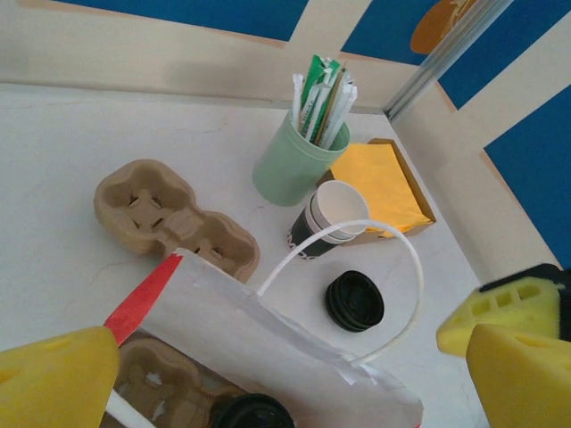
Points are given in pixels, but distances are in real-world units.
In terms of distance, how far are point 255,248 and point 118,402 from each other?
0.234 metres

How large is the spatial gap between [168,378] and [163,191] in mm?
232

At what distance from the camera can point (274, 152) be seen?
55.1cm

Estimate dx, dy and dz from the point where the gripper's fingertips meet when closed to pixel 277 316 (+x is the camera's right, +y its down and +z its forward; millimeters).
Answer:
(-8, 36, 149)

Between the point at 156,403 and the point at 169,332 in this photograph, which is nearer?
the point at 169,332

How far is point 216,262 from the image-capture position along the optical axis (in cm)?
47.5

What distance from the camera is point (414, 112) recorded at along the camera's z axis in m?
0.921

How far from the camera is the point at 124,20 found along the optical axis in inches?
20.37

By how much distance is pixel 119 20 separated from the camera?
0.515m

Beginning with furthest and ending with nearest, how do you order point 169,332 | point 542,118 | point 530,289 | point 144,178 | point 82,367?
point 542,118
point 144,178
point 169,332
point 530,289
point 82,367

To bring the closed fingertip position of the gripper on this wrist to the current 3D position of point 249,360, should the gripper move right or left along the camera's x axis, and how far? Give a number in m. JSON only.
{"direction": "left", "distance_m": 0.037}

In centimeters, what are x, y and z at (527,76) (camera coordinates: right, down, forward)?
(48.4, -27.5, 69.5)

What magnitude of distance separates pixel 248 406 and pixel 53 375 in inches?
11.83

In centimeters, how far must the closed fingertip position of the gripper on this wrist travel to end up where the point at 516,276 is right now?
15.5

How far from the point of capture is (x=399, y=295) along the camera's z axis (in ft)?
2.075

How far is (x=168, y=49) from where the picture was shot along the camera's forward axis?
585 millimetres

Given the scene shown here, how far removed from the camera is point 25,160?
472 mm

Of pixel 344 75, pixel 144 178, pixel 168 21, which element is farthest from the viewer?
pixel 168 21

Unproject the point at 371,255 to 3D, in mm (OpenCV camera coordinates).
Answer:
(159, 78, 651)

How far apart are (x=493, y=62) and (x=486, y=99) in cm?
7.5

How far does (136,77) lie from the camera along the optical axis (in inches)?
23.98

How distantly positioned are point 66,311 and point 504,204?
821 mm

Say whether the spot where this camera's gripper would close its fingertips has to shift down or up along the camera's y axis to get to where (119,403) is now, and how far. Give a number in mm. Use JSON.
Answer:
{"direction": "down", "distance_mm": 115}

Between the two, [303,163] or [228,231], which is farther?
[303,163]

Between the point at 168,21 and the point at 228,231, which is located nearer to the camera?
the point at 228,231

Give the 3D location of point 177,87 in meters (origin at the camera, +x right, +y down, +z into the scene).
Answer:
(-0.205, -0.238, 0.662)

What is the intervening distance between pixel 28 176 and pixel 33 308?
18.1 centimetres
